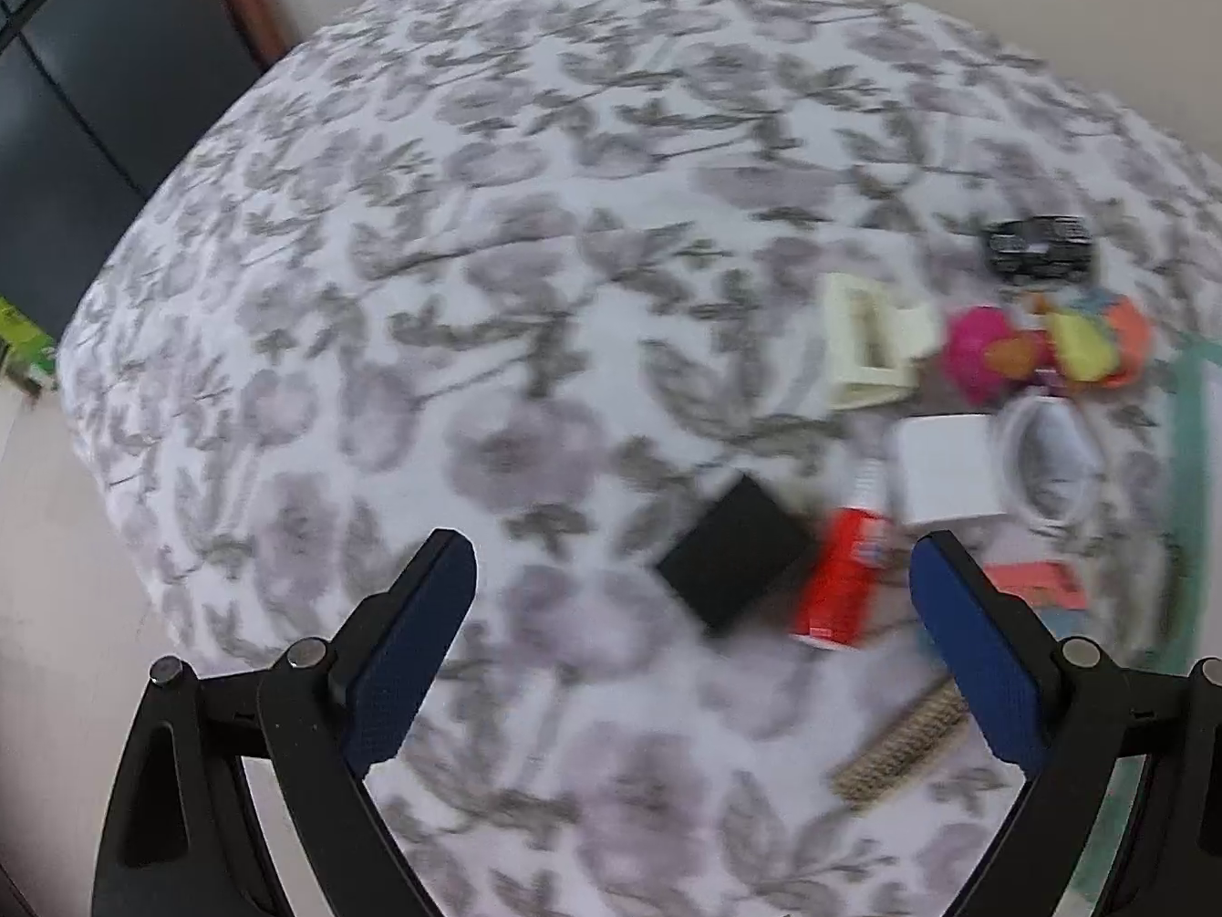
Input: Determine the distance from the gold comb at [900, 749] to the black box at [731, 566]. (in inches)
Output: 3.9in
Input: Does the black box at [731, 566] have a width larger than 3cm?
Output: yes
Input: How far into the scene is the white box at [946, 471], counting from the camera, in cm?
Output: 19.6cm
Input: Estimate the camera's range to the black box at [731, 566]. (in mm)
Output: 185mm
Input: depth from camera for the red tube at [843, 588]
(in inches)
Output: 7.3in
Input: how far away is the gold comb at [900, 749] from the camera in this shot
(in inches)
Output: 6.4in
